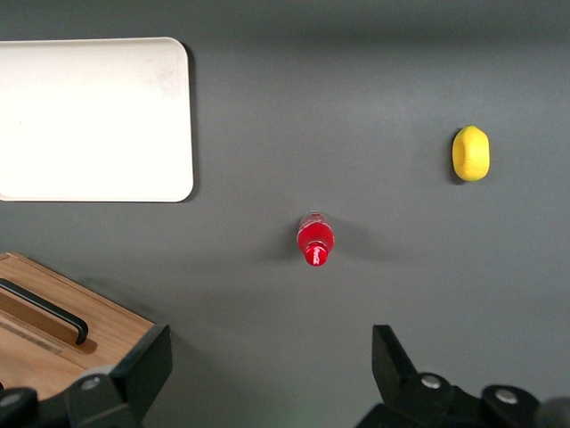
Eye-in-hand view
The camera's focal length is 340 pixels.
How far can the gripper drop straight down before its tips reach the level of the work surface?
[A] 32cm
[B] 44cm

B

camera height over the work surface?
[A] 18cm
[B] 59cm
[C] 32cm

B

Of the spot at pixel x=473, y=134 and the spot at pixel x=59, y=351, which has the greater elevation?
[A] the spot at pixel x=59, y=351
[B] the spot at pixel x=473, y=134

A

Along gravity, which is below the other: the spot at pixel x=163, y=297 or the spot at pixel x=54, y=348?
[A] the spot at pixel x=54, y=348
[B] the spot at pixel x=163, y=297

B

